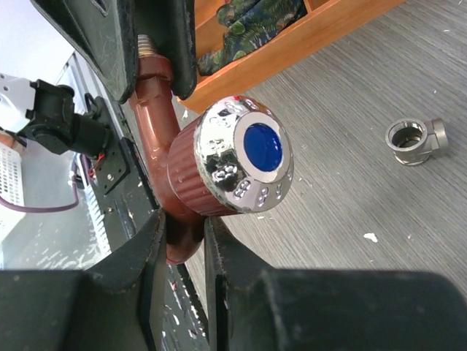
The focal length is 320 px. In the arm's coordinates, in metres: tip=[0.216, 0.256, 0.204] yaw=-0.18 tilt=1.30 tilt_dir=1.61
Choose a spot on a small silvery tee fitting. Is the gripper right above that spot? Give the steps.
Small silvery tee fitting: pixel (415, 138)
Where the gripper would land: (316, 253)
Offset right in the picture ~ 0.095 m
Offset up in the picture ~ 0.072 m
Picture right, in the arm's axes = (cos(yaw), sin(yaw)) = (cos(-0.18), sin(-0.18)) = (0.984, -0.179)
Picture up, in the arm's axes = (-sin(yaw), cos(yaw)) = (0.179, 0.984)
Move = offset right * picture right + offset up * picture up = 0.095 * (0.984, -0.179) + 0.072 * (0.179, 0.984) = (0.106, 0.054) m
New position = tip + move = (0.216, 0.256) + (0.106, 0.054) = (0.322, 0.310) m
Distance to move = sqrt(0.106**2 + 0.054**2) = 0.119 m
Lined up (within 0.02 m)? 0.119 >= 0.02, so no
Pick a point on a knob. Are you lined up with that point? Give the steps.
Knob: pixel (230, 164)
Where the gripper would land: (316, 253)
Offset right in the picture ~ 0.049 m (measured in the arm's xy plane; from this camera angle, the point appears left of the landing spot)
Offset up in the picture ~ 0.001 m
Picture right, in the arm's axes = (cos(yaw), sin(yaw)) = (cos(-0.18), sin(-0.18)) = (0.984, -0.179)
Picture up, in the arm's axes = (-sin(yaw), cos(yaw)) = (0.179, 0.984)
Move = offset right * picture right + offset up * picture up = 0.049 * (0.984, -0.179) + 0.001 * (0.179, 0.984) = (0.048, -0.008) m
New position = tip + move = (0.216, 0.256) + (0.048, -0.008) = (0.264, 0.248) m
Distance to move = sqrt(0.048**2 + (-0.008)**2) = 0.049 m
Lined up (within 0.02 m)? 0.049 >= 0.02, so no
